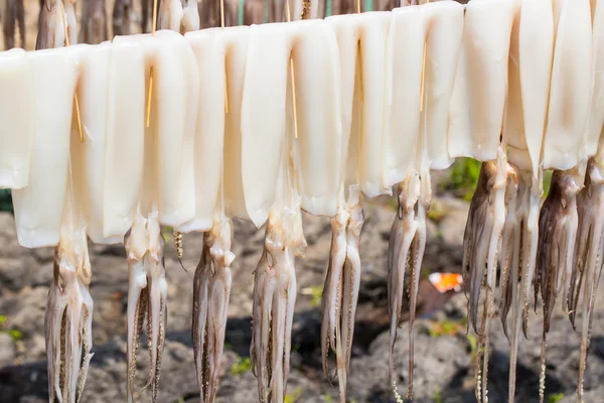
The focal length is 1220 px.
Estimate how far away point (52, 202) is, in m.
1.443
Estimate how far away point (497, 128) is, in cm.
163.0
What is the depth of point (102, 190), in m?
1.456
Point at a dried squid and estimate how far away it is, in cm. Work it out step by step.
Position in the image: (148, 172)
Endpoints: (130, 399), (157, 33)
Span in pixels = √((157 − 130)² + (399 − 33)²) = 367 px
Actual span ≈ 44.0 cm
Depth = focal length × actual span ÷ span in pixels = 1220 × 44.0 ÷ 367 = 146.3 cm
